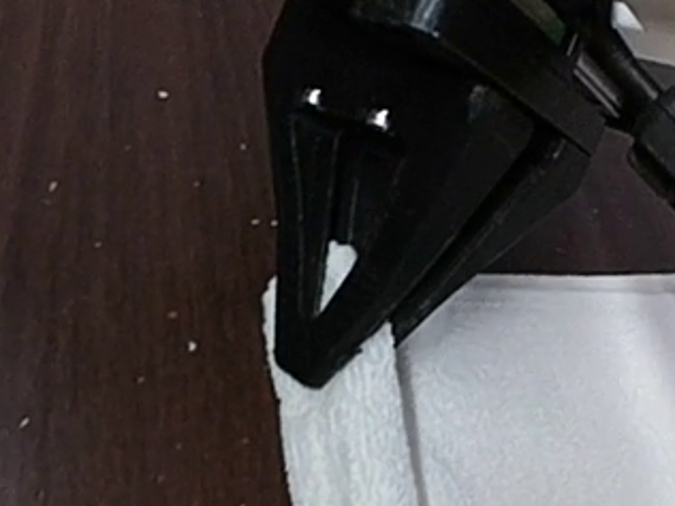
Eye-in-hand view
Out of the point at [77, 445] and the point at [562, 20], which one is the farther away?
The point at [77, 445].
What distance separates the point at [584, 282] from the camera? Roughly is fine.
The camera is 0.22 m from the point at [584, 282].
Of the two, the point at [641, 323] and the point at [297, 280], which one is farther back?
That would be the point at [641, 323].
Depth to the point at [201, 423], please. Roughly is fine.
0.17 m or so.
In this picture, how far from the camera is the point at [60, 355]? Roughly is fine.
Roughly 0.17 m from the viewpoint.
